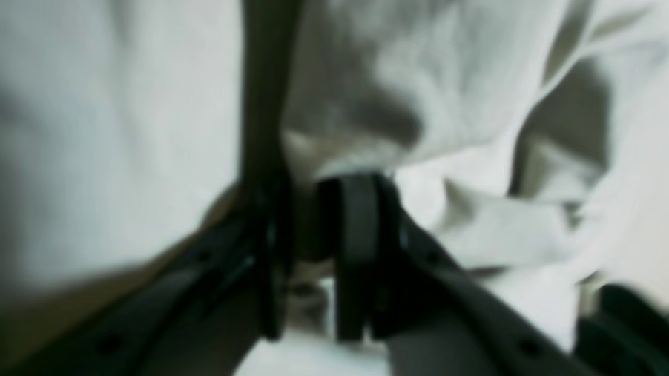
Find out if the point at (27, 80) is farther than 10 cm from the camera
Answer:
No.
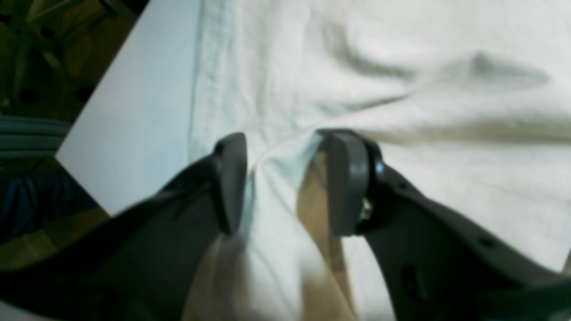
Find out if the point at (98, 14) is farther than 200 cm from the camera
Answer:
No.
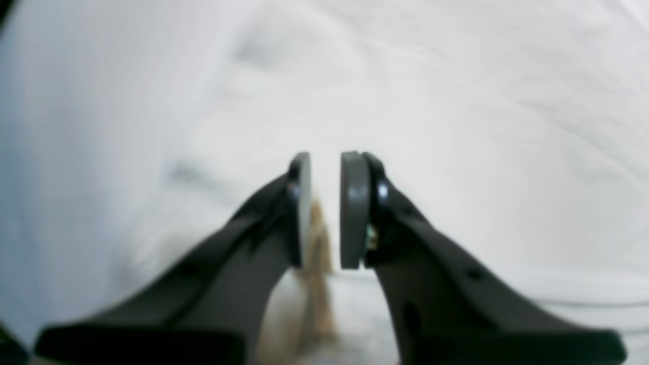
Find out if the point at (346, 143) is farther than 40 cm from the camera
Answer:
No.
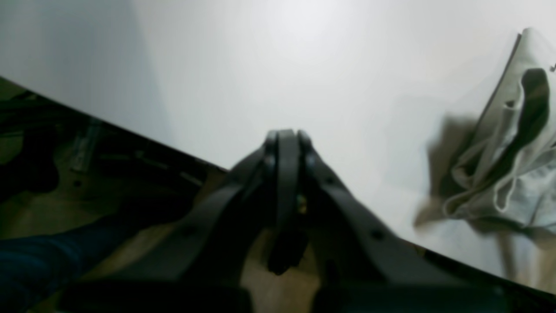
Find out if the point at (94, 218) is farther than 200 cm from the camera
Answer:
No.
